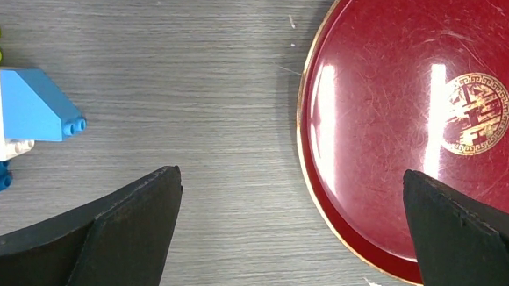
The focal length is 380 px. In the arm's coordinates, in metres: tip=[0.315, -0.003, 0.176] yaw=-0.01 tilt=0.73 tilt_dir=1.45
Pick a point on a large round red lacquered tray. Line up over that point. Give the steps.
Large round red lacquered tray: at (484, 74)
Going straight down, the gripper lands at: (274, 122)
Gap right in the image ≈ 0.175 m
Gap up in the image ≈ 0.040 m
Image right, in the arm's axes = (cos(yaw), sin(yaw)) = (cos(-0.01), sin(-0.01)) = (1.000, -0.010)
Image up, in the arm's axes = (-sin(yaw), cos(yaw)) = (0.010, 1.000)
Move = gap right × image right + gap up × image up = 0.175 × (1.000, -0.010) + 0.040 × (0.010, 1.000) = (0.175, 0.038) m
Goal = tip + move = (0.315, -0.003) + (0.175, 0.038) = (0.490, 0.035) m
Distance to move = √(0.175² + 0.038²) = 0.179 m
Lined up already (within 0.02 m)? 0.179 ≥ 0.02, so no
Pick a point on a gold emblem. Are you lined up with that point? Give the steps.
Gold emblem: at (479, 110)
Going straight down, the gripper lands at: (274, 122)
Gap right in the image ≈ 0.173 m
Gap up in the image ≈ 0.010 m
Image right, in the arm's axes = (cos(yaw), sin(yaw)) = (cos(-0.01), sin(-0.01)) = (1.000, -0.010)
Image up, in the arm's axes = (-sin(yaw), cos(yaw)) = (0.010, 1.000)
Move = gap right × image right + gap up × image up = 0.173 × (1.000, -0.010) + 0.010 × (0.010, 1.000) = (0.173, 0.008) m
Goal = tip + move = (0.315, -0.003) + (0.173, 0.008) = (0.488, 0.005) m
Distance to move = √(0.173² + 0.008²) = 0.173 m
Lined up (within 0.02 m)? 0.173 ≥ 0.02, so no
